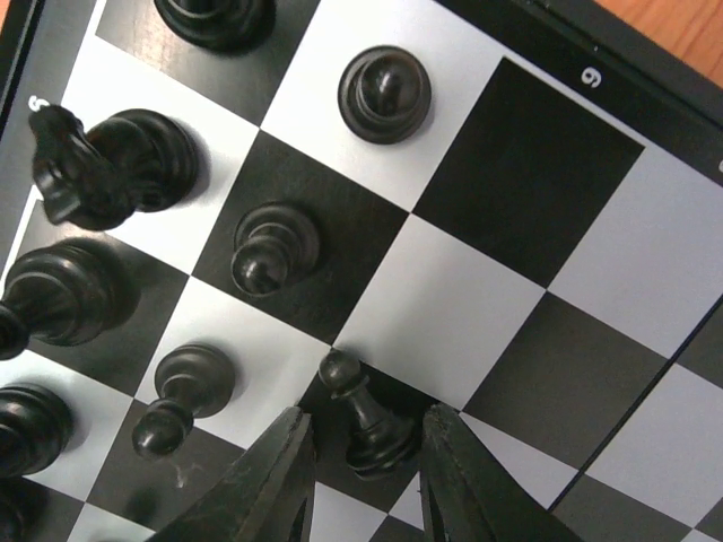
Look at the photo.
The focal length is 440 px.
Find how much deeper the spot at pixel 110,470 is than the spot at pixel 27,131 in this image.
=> 2.0 cm.
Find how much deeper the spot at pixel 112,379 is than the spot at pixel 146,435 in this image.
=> 2.3 cm.
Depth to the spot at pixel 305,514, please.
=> 8.3 cm.
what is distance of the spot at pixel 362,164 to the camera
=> 8.1 cm.
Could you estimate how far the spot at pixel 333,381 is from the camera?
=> 8.8 cm.
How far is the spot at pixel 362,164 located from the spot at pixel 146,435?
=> 5.8 cm.
